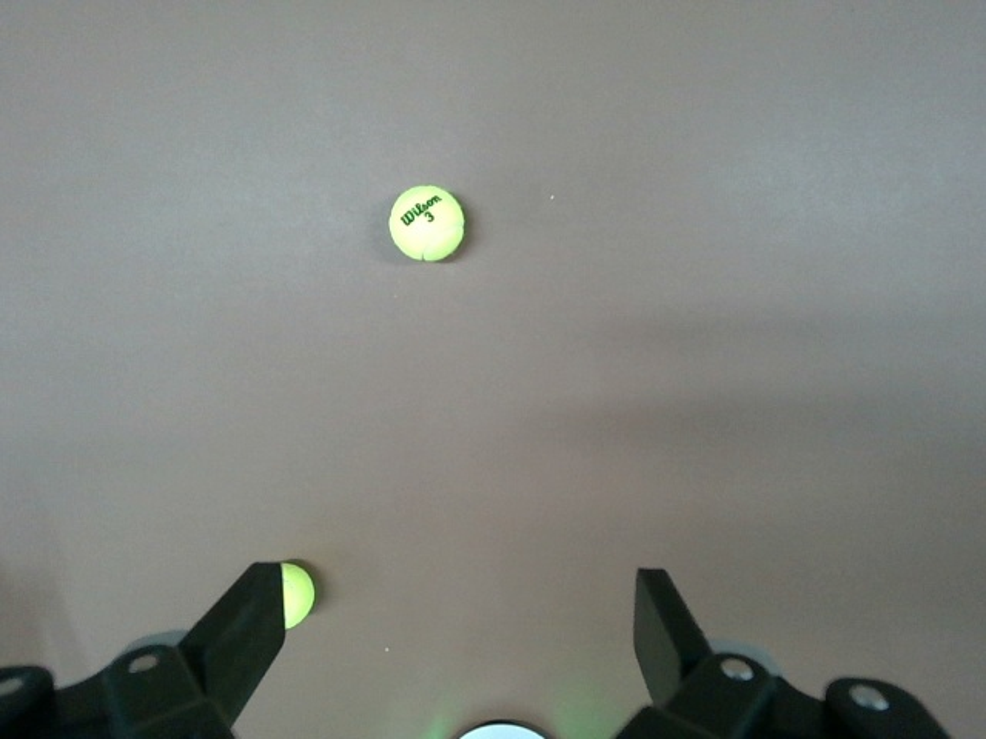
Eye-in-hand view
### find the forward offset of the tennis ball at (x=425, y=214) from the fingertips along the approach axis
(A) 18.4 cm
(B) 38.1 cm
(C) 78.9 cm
B

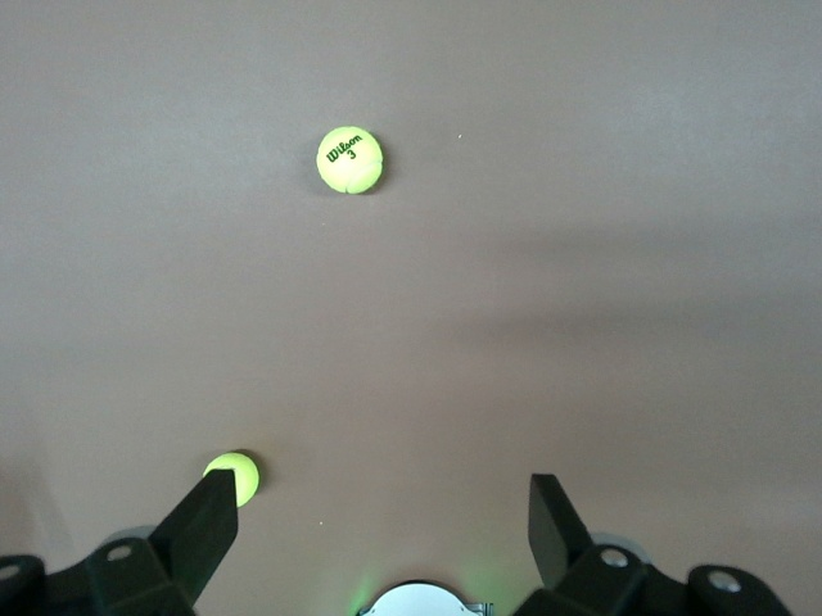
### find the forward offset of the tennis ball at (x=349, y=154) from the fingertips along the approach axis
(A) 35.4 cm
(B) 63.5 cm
A

